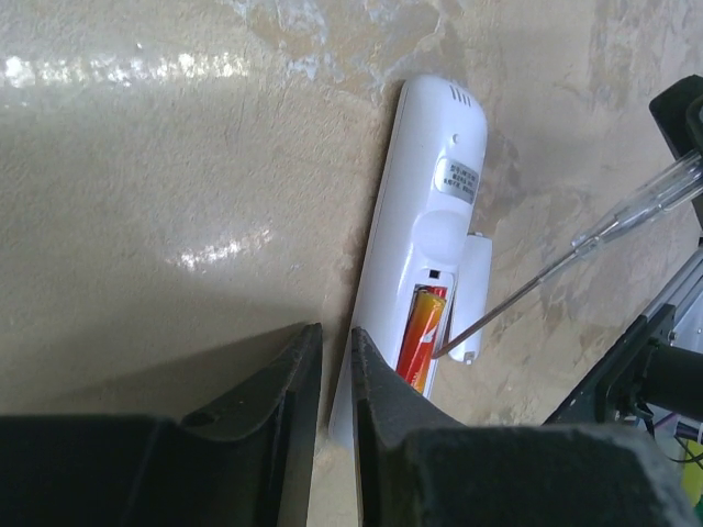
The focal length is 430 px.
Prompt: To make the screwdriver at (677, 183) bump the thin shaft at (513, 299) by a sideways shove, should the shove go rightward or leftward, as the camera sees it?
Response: leftward

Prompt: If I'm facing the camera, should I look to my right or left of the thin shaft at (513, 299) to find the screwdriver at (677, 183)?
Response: left

